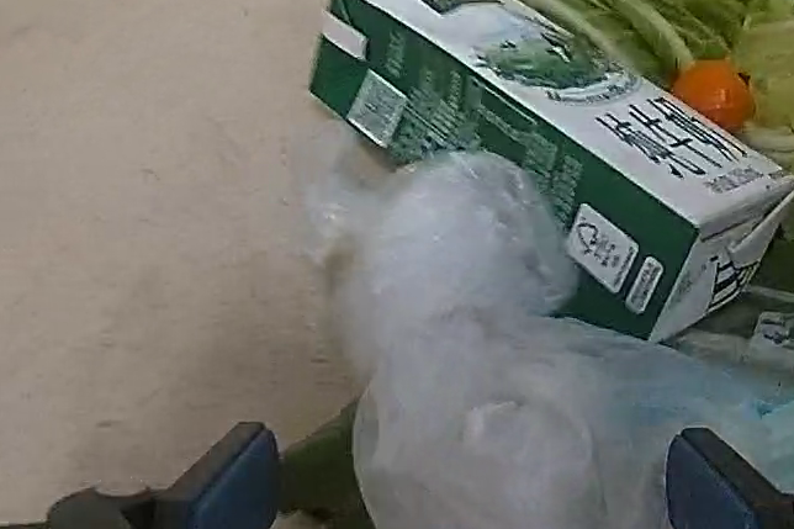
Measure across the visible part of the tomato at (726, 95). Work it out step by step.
Actual span ≈ 2.3 cm
Edges: (685, 67), (753, 113)
Apparent span = sqrt((753 - 685)^2 + (113 - 67)^2) = 82 px
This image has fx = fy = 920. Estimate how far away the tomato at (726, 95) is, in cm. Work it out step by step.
Depth = focal length * actual span / apparent span = 920 * 2.3 / 82 = 25.8 cm
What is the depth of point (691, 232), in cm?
19.1
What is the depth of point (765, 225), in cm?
22.1
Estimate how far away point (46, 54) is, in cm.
29.7
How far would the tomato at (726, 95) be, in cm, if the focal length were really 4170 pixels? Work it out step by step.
Depth = focal length * actual span / apparent span = 4170 * 2.3 / 82 = 117.0 cm
